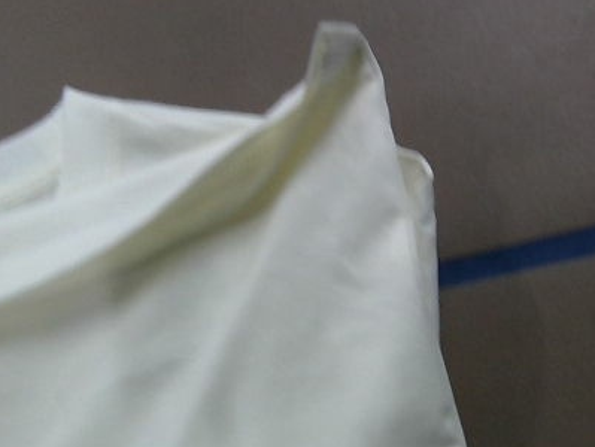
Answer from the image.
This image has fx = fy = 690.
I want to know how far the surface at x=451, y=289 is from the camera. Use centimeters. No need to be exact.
about 23 cm

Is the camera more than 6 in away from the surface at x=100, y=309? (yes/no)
yes

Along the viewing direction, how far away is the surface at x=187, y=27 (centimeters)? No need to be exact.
about 28 cm

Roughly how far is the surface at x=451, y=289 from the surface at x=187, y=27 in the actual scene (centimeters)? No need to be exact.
about 14 cm

